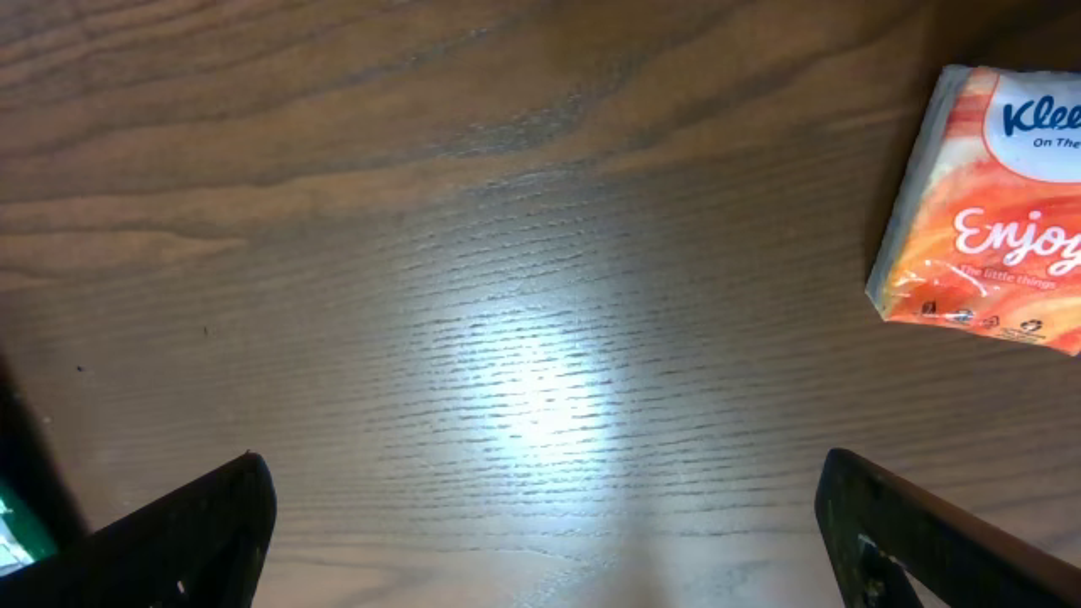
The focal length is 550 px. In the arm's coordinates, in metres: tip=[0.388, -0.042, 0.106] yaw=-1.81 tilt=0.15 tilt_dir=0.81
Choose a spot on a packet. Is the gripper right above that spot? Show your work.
Packet: at (977, 267)
Going straight down, the gripper lands at: (579, 288)
Offset right in the image ≈ 0.108 m
Offset up in the image ≈ 0.024 m
Image right, in the arm's axes = (cos(yaw), sin(yaw)) = (cos(-1.81), sin(-1.81)) = (-0.237, -0.972)
Image up, in the arm's axes = (-sin(yaw), cos(yaw)) = (0.972, -0.237)
Move = offset right × image right + offset up × image up = 0.108 × (-0.237, -0.972) + 0.024 × (0.972, -0.237) = (-0.002, -0.111) m
Target = tip + move = (0.388, -0.042) + (-0.002, -0.111) = (0.386, -0.153) m
Length of the move = √((-0.002)² + (-0.111)²) = 0.111 m
Lined up (within 0.02 m)? 0.111 ≥ 0.02, so no
